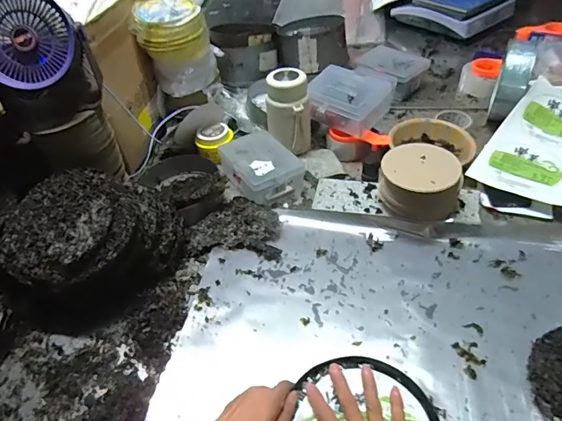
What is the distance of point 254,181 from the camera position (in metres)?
0.860

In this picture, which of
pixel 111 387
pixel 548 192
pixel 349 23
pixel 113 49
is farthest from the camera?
pixel 349 23

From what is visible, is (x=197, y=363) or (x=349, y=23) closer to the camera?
(x=197, y=363)

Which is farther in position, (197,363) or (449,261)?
(449,261)

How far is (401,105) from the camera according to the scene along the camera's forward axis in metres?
1.195

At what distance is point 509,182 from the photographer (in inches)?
34.47

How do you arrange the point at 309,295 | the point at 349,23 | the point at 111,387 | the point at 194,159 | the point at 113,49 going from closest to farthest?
the point at 111,387
the point at 309,295
the point at 113,49
the point at 194,159
the point at 349,23

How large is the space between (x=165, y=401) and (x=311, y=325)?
254 mm

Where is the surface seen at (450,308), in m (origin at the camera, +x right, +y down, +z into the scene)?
(0.282, 0.165, 0.693)

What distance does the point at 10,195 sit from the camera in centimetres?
76.8

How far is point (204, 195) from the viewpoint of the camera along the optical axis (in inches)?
34.09

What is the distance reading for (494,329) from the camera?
0.657 m

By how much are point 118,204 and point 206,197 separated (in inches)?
7.66

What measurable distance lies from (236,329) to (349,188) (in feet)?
1.276

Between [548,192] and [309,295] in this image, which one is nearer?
[309,295]

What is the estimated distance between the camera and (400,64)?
120.7 centimetres

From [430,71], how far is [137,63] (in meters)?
0.858

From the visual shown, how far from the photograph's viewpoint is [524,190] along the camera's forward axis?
0.860m

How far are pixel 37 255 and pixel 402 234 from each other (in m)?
0.649

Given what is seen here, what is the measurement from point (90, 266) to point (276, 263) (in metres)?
0.321

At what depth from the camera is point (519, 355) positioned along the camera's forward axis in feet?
2.028

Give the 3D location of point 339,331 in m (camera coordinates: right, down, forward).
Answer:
(0.095, 0.200, 0.678)

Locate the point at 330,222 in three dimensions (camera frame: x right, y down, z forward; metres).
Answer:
(0.101, 0.026, 0.861)
